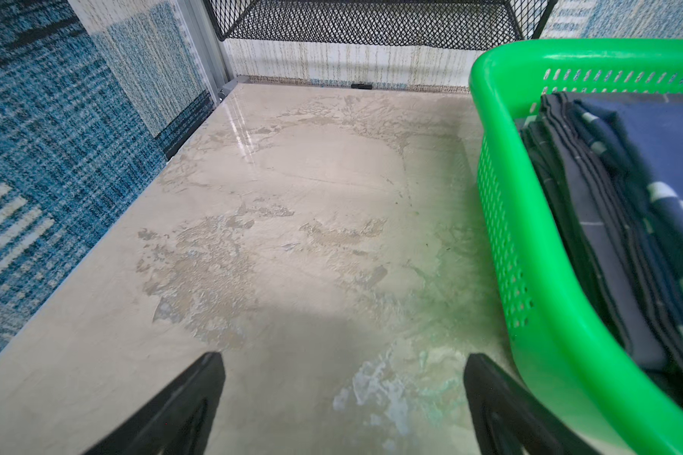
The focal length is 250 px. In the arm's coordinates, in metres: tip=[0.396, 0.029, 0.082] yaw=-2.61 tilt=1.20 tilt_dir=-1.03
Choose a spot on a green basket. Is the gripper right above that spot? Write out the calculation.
Green basket: at (579, 372)
Where the gripper would land: (351, 400)
Error right in the image ≈ 0.066 m
Error up in the image ≈ -0.008 m (measured parallel to the ground, though from here the point appears above the landing spot)
Image right, in the arm's axes = (cos(yaw), sin(yaw)) = (cos(-2.61), sin(-2.61)) = (-0.862, -0.507)
Image up, in the arm's axes = (-sin(yaw), cos(yaw)) = (0.507, -0.862)
Move = error right * image right + error up * image up = 0.066 * (-0.862, -0.507) + (-0.008) * (0.507, -0.862) = (-0.061, -0.027) m
New position = tip + move = (0.396, 0.029) + (-0.061, -0.027) = (0.335, 0.002) m
Length of the move = sqrt((-0.061)^2 + (-0.027)^2) = 0.067 m
Lined up (within 0.02 m)? 0.067 >= 0.02, so no
